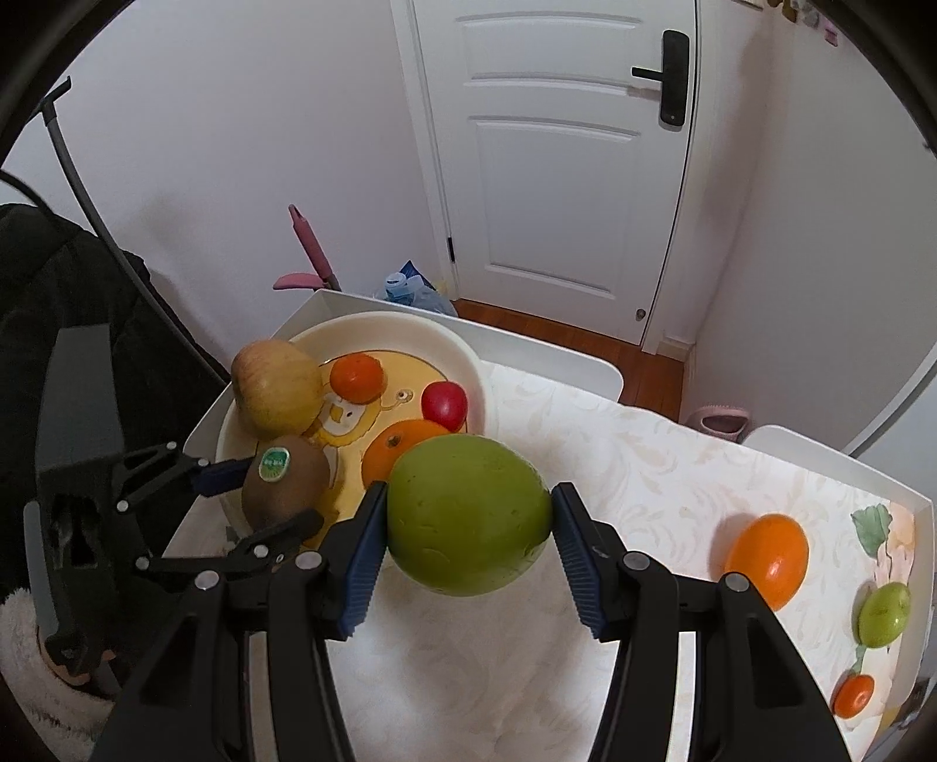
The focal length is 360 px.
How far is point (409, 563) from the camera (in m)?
0.093
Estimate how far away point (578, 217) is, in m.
0.943
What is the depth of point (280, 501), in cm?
16.2
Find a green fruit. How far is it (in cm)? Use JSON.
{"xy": [469, 512], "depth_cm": 9.0}
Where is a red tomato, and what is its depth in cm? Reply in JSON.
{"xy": [444, 403], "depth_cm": 21.4}
